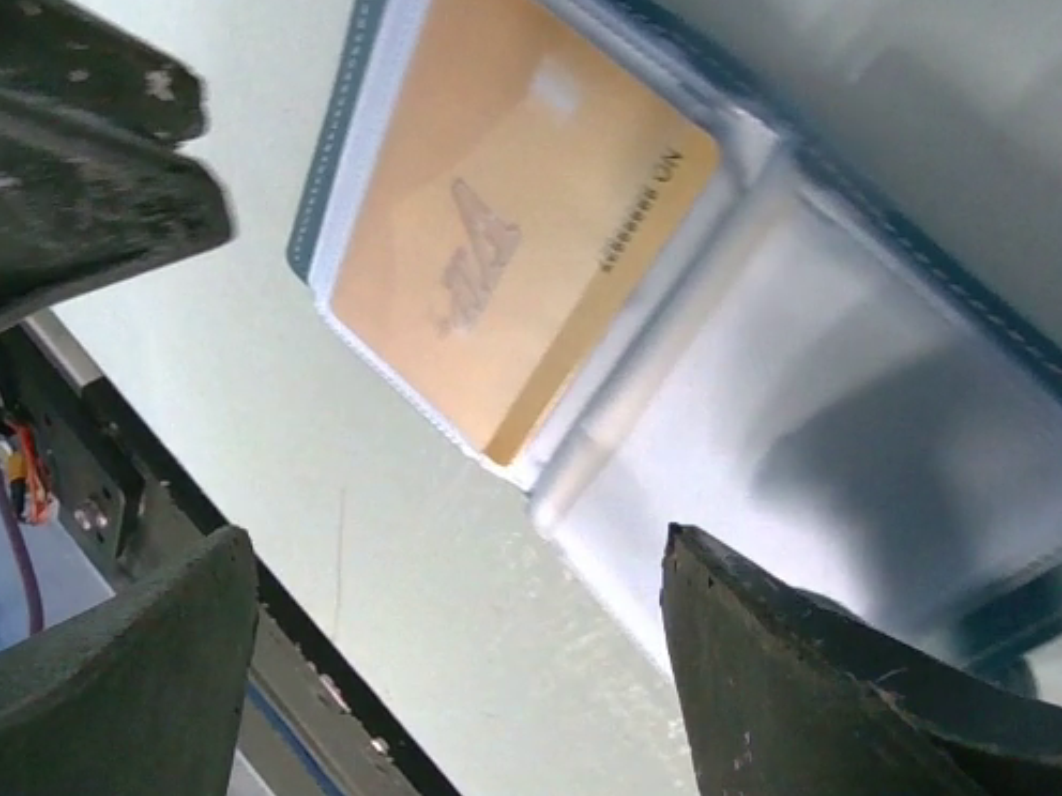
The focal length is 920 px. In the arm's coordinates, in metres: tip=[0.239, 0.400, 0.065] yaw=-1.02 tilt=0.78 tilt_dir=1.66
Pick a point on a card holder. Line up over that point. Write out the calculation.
Card holder: at (596, 251)
Going straight down, the gripper lands at: (584, 452)
Offset right in the image ≈ 0.000 m
Offset up in the image ≈ 0.041 m
Image right, in the arm's axes = (cos(yaw), sin(yaw)) = (cos(-1.02), sin(-1.02)) = (0.523, -0.852)
Image up, in the arm's axes = (-sin(yaw), cos(yaw)) = (0.852, 0.523)
Move = offset right × image right + offset up × image up = 0.000 × (0.523, -0.852) + 0.041 × (0.852, 0.523) = (0.035, 0.021) m
Target = tip + move = (0.239, 0.400) + (0.035, 0.021) = (0.274, 0.421) m
Distance to move = √(0.035² + 0.021²) = 0.041 m
Lined up already (within 0.02 m)? 0.041 ≥ 0.02, so no
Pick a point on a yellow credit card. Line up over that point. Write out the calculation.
Yellow credit card: at (544, 165)
Going straight down, the gripper lands at: (584, 452)
Offset right in the image ≈ -0.010 m
Offset up in the image ≈ 0.052 m
Image right, in the arm's axes = (cos(yaw), sin(yaw)) = (cos(-1.02), sin(-1.02)) = (0.523, -0.852)
Image up, in the arm's axes = (-sin(yaw), cos(yaw)) = (0.852, 0.523)
Move = offset right × image right + offset up × image up = -0.010 × (0.523, -0.852) + 0.052 × (0.852, 0.523) = (0.039, 0.036) m
Target = tip + move = (0.239, 0.400) + (0.039, 0.036) = (0.278, 0.436) m
Distance to move = √(0.039² + 0.036²) = 0.053 m
Lined up already (within 0.02 m)? 0.053 ≥ 0.02, so no
